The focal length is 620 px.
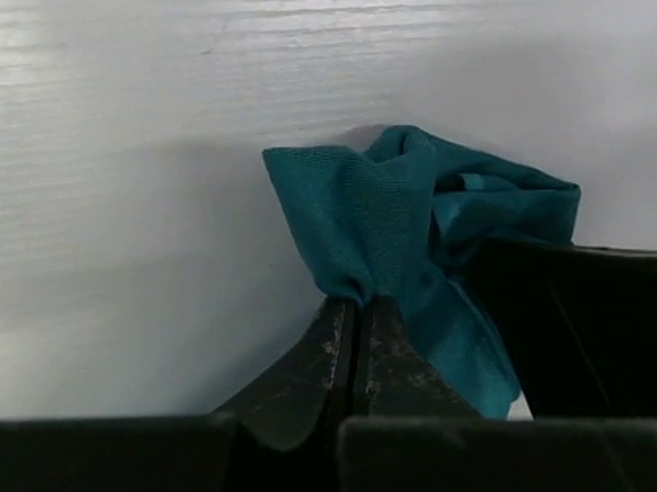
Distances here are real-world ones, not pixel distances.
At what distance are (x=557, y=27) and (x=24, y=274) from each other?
186mm

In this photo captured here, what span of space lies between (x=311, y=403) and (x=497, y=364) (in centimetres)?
12.5

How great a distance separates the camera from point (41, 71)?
165 mm

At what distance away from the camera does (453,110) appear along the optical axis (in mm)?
203

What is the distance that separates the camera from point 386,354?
0.328ft

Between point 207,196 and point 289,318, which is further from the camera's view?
point 289,318

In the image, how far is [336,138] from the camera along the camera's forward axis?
0.19 metres

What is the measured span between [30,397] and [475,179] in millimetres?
151

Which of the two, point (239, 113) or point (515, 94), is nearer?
point (239, 113)

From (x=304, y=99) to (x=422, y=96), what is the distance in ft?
0.13

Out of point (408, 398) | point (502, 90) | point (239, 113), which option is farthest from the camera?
point (502, 90)

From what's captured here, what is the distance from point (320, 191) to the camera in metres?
0.13

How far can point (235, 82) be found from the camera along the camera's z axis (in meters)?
0.18

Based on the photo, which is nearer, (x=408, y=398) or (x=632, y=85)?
(x=408, y=398)

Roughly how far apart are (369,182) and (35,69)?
0.313ft

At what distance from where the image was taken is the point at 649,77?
22.2 centimetres

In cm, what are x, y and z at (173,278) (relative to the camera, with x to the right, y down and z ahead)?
(-4.7, 1.0, 19.2)

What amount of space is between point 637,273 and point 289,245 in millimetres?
104

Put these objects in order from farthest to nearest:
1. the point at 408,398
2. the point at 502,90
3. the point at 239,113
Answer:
the point at 502,90 > the point at 239,113 > the point at 408,398

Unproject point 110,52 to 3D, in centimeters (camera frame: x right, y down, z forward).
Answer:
(-5.8, -5.2, 16.9)

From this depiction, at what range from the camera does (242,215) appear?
0.632 feet

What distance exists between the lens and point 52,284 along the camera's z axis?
0.18 meters

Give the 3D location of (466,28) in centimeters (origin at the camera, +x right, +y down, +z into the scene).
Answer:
(4.5, -7.1, 19.5)
